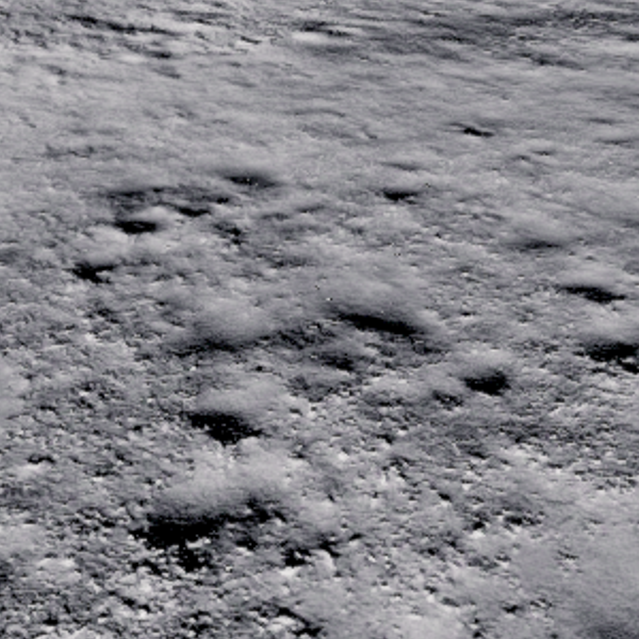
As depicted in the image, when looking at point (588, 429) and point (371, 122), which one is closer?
point (588, 429)

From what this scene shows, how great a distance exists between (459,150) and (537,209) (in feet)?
7.78

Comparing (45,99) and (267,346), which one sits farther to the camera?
(45,99)

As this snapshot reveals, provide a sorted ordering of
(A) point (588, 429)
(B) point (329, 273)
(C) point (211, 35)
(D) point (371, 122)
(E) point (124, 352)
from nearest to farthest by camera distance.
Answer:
(A) point (588, 429), (E) point (124, 352), (B) point (329, 273), (D) point (371, 122), (C) point (211, 35)

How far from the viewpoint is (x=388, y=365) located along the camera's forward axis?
6486 mm

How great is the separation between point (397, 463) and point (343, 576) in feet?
3.42

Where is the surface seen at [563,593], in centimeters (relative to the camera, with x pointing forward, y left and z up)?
(449, -161, -176)

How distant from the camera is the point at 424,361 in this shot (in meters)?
6.49

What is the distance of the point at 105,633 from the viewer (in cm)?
462

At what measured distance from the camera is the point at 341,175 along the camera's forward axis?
33.4 ft

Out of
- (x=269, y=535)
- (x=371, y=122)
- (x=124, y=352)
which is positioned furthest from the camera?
(x=371, y=122)

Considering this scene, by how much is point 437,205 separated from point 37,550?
6209 mm

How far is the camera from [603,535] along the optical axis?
15.7 ft

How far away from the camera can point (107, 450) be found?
232 inches

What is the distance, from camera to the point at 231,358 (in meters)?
6.75

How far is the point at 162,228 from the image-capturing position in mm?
9072

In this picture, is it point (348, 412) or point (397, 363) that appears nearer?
point (348, 412)

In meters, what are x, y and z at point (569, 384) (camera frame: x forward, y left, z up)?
(6.06, -2.29, -0.57)

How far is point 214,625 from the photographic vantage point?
4581 mm

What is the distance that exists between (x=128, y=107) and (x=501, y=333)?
9624mm

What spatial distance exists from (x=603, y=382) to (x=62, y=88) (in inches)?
505

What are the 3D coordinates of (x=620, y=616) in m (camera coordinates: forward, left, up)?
(4.32, -1.92, -1.85)

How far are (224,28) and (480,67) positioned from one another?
25.0 feet
